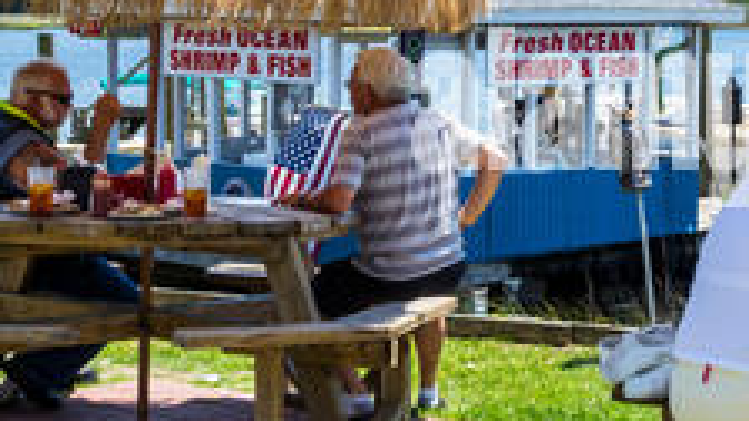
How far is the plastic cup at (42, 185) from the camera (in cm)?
562.5
